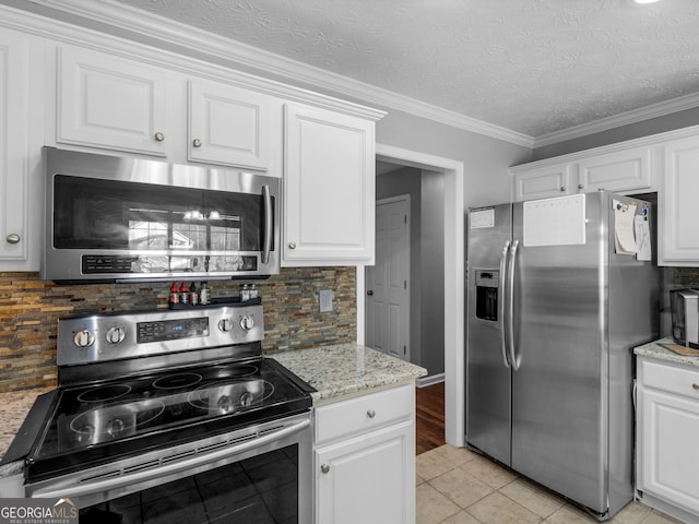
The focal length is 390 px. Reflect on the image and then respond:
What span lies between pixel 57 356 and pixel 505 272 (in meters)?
2.28

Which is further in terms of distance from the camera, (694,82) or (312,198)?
(694,82)

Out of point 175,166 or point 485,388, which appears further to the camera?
point 485,388

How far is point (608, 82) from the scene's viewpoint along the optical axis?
2318 millimetres

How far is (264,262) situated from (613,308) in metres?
1.85

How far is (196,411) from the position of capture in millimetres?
1280

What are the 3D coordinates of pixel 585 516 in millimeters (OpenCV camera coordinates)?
(1287, 1388, 2123)

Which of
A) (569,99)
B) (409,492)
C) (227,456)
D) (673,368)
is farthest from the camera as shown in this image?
(569,99)

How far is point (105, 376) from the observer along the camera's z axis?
1.51m

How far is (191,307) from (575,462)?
7.23 ft

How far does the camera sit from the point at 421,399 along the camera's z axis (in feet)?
12.6

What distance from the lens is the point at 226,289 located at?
6.09 feet

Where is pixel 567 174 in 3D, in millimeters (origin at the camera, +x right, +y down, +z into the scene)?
(1579, -637, 2826)

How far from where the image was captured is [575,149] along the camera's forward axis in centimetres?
314

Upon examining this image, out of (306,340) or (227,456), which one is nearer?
(227,456)

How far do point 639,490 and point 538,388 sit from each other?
0.78 meters

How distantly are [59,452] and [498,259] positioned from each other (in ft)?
7.66

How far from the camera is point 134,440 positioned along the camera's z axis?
1.09 metres

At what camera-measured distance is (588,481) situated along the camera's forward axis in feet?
6.96

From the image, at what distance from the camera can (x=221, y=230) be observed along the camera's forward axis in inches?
59.9

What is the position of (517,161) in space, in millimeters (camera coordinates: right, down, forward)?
(1414, -852, 3289)

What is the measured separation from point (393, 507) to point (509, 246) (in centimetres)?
160

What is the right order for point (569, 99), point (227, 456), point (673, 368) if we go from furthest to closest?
point (569, 99) > point (673, 368) > point (227, 456)
